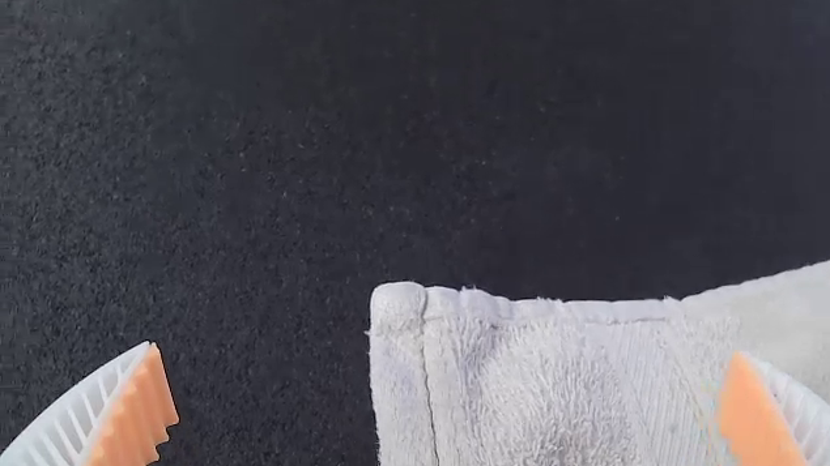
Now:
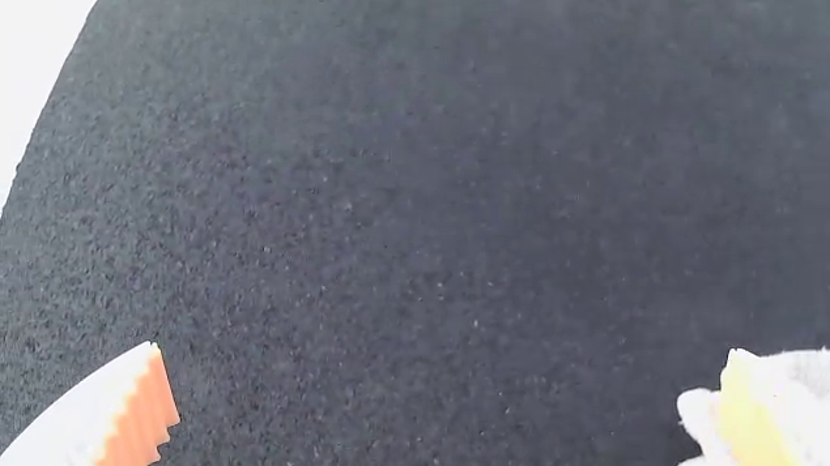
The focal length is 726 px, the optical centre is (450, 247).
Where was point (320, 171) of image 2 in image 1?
[116, 50]
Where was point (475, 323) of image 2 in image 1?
[283, 193]
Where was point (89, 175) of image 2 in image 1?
out of view
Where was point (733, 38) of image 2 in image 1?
out of view
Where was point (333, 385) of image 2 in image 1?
[132, 290]
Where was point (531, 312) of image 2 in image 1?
[349, 173]
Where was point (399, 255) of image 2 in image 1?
[196, 127]
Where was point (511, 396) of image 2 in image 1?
[331, 277]
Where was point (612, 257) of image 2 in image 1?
[445, 98]
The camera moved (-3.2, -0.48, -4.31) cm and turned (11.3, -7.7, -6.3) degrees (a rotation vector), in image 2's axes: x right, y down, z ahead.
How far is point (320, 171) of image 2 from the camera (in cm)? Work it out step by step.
In image 1: (116, 50)
Lens distortion: too large to triangulate
Depth by eye ~ 31.2 cm
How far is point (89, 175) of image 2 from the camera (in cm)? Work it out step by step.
In image 1: out of view, so can't triangulate
Depth by eye ~ 30.4 cm
